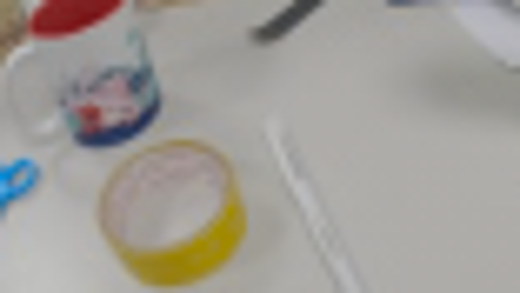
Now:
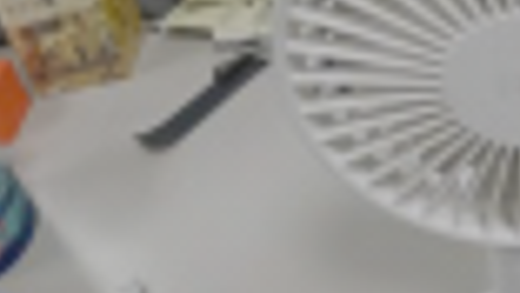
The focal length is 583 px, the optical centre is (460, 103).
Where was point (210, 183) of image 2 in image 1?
[321, 59]
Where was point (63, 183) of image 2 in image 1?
[180, 69]
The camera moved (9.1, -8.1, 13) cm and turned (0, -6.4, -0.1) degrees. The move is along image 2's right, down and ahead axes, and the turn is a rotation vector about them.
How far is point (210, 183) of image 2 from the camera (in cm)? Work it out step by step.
Match in image 1: (321, 59)
Lens distortion: too large to triangulate
Depth by eye ≈ 32.0 cm
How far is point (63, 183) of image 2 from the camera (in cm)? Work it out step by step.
Match in image 1: (180, 69)
Lens distortion: too large to triangulate
Depth by eye ≈ 32.1 cm
